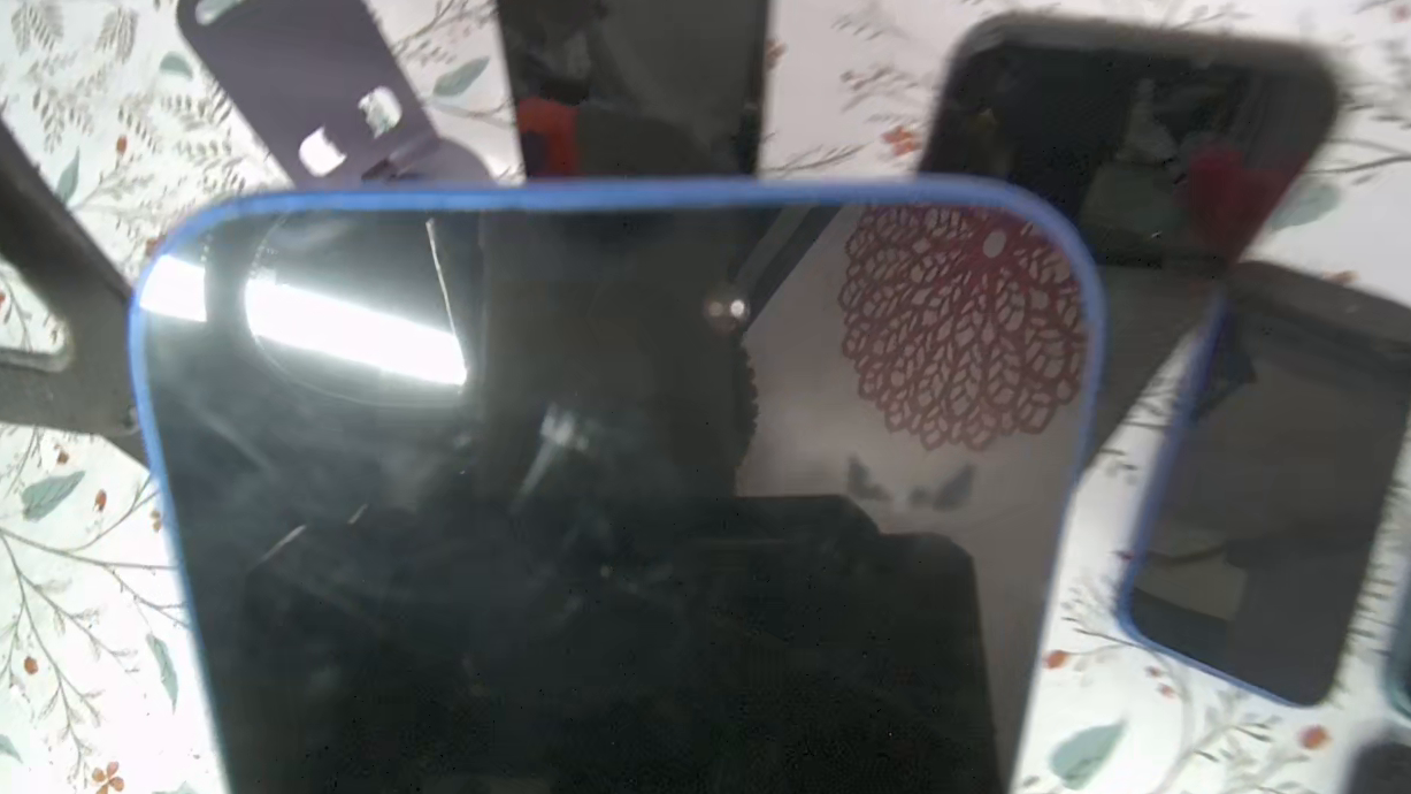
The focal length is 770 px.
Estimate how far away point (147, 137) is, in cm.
39.3
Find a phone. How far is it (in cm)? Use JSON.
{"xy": [1270, 489], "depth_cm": 27.9}
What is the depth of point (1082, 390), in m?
0.057
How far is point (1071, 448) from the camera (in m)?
0.058
